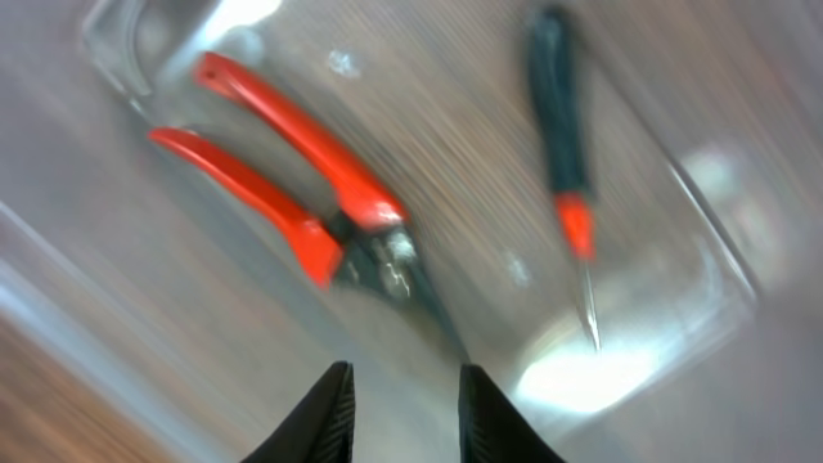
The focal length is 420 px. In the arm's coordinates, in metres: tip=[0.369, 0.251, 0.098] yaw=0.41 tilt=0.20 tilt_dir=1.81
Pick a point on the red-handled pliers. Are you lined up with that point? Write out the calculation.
Red-handled pliers: at (355, 250)
Spot straight below the gripper: (402, 264)
Error right in the image: about -0.020 m
Error up in the image: about 0.007 m
Image right, in the arm's axes = (cos(yaw), sin(yaw)) = (cos(0.41), sin(0.41)) = (0.917, 0.399)
Image up, in the arm's axes = (-sin(yaw), cos(yaw)) = (-0.399, 0.917)
Move = error right * image right + error up * image up = -0.020 * (0.917, 0.399) + 0.007 * (-0.399, 0.917) = (-0.021, -0.002) m
Goal = tip + move = (0.369, 0.251) + (-0.021, -0.002) = (0.348, 0.249) m
Length of the move = sqrt((-0.021)^2 + (-0.002)^2) = 0.021 m
Lined up (within 0.02 m)? 0.021 >= 0.02, so no
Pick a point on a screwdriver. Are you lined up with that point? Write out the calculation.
Screwdriver: at (553, 89)
Spot straight below the gripper: (402, 264)
Error right in the image: about 0.062 m
Error up in the image: about 0.072 m
Image right, in the arm's axes = (cos(yaw), sin(yaw)) = (cos(0.41), sin(0.41)) = (0.917, 0.399)
Image up, in the arm's axes = (-sin(yaw), cos(yaw)) = (-0.399, 0.917)
Move = error right * image right + error up * image up = 0.062 * (0.917, 0.399) + 0.072 * (-0.399, 0.917) = (0.028, 0.091) m
Goal = tip + move = (0.369, 0.251) + (0.028, 0.091) = (0.397, 0.342) m
Length of the move = sqrt(0.028^2 + 0.091^2) = 0.095 m
Lined up (within 0.02 m)? 0.095 >= 0.02, so no
